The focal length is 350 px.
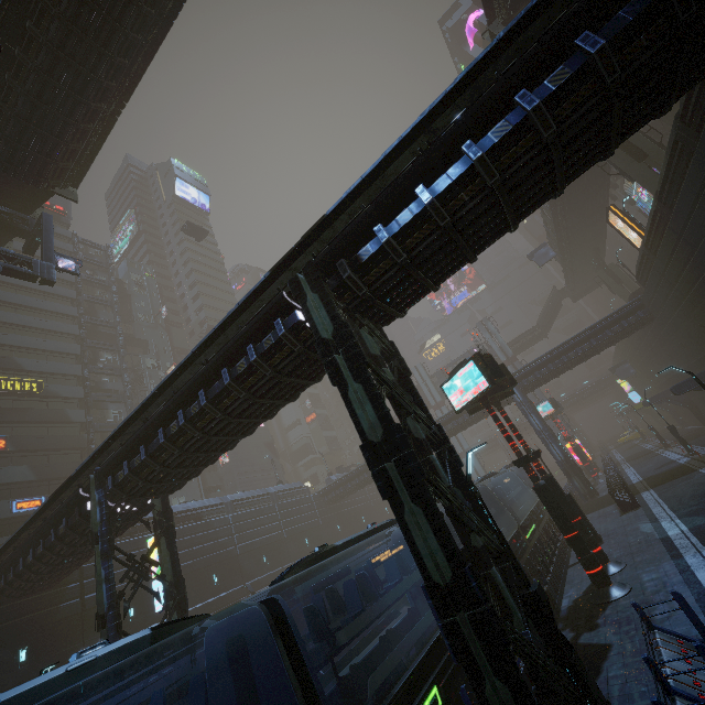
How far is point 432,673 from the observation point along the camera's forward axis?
8367mm

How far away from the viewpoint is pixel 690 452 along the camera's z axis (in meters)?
26.9

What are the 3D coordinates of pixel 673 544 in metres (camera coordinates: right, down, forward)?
(12.33, 7.38, 13.53)

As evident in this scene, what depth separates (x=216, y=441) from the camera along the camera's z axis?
44.8 feet

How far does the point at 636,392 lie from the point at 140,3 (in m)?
77.2

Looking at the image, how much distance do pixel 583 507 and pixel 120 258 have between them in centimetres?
8881

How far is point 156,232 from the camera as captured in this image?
246 ft

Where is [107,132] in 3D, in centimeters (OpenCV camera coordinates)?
(-1431, -1283, 2058)

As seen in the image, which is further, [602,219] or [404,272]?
[602,219]

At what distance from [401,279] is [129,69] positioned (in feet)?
65.1

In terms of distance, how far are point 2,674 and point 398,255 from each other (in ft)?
97.0

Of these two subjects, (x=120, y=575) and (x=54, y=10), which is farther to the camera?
(x=120, y=575)

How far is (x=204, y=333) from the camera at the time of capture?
60594mm

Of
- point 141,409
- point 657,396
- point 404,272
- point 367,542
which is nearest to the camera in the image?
point 404,272

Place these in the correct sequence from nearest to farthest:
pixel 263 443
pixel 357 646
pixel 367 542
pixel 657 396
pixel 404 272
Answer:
1. pixel 404 272
2. pixel 357 646
3. pixel 657 396
4. pixel 367 542
5. pixel 263 443

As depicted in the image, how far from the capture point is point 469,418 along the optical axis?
36.3 metres

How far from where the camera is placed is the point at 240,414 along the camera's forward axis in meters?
12.5

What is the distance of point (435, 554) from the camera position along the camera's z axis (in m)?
6.91

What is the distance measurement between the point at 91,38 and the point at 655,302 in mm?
38387

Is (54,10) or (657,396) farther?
(657,396)

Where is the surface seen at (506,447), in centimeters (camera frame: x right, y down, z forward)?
(3447, 2137, 7906)

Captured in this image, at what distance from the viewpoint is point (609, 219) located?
29391 millimetres

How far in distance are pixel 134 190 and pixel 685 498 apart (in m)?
98.7
